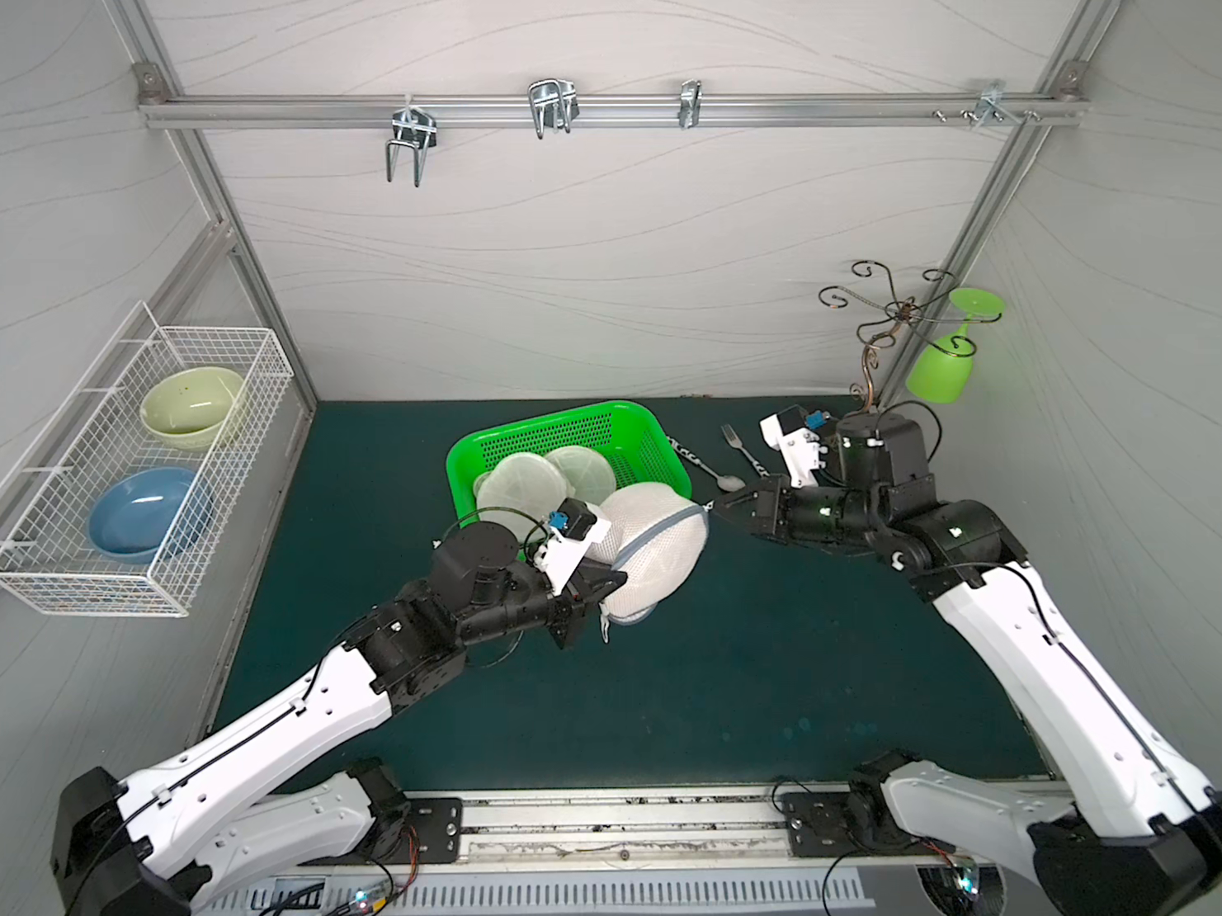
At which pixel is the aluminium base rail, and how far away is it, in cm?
(403, 832), 74.3 cm
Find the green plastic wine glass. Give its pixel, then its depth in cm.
(942, 371), 97.2 cm
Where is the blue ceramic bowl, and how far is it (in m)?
(129, 519), 0.658 m
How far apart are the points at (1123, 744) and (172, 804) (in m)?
0.643
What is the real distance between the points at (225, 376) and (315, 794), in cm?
48.4
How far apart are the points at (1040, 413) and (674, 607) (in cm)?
60.2
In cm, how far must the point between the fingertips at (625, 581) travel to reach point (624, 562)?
3.0
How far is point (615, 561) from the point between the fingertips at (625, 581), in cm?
3.2
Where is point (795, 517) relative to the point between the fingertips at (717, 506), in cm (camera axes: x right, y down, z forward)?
5.6, 0.3, -9.6
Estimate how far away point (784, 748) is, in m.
0.828
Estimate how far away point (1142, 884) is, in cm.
37.6
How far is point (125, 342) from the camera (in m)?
0.747
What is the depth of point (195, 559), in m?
0.623
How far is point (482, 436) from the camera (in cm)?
105.5
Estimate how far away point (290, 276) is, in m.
1.059
